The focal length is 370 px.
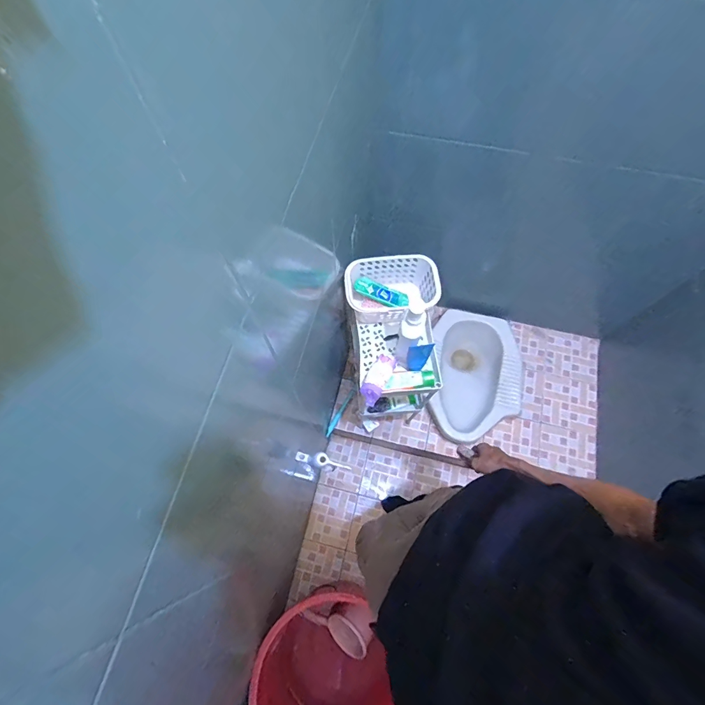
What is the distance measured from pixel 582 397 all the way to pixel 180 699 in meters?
1.567

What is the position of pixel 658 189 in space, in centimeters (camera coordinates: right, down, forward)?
(76.3, -40.5, 94.5)

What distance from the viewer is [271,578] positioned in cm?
129.8

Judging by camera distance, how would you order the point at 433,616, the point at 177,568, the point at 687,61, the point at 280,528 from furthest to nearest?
the point at 280,528, the point at 177,568, the point at 687,61, the point at 433,616

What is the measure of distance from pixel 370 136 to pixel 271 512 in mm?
1301

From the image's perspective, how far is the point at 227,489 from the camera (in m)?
1.337

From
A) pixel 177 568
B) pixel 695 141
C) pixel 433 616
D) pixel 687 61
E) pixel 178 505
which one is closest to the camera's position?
pixel 433 616

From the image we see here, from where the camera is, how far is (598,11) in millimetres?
661

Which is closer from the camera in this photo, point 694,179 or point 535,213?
point 694,179

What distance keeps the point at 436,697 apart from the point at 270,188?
1.100 metres

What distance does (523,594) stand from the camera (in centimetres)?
42.4

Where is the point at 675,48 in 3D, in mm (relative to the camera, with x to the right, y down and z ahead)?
(598, -562, 708)

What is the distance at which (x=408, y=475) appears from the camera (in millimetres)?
1489

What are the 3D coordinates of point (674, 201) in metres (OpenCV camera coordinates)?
(0.816, -0.383, 0.962)

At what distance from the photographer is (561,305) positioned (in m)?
1.514

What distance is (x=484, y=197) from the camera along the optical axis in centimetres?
115.4

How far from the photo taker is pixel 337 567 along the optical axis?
1396mm

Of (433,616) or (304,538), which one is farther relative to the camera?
(304,538)

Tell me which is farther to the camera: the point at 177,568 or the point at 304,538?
the point at 304,538

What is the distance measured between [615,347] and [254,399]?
4.811 feet

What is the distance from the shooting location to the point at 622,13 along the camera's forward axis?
0.649 metres

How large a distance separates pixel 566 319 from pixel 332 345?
0.994 metres

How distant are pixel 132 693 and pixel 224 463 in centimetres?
67.4
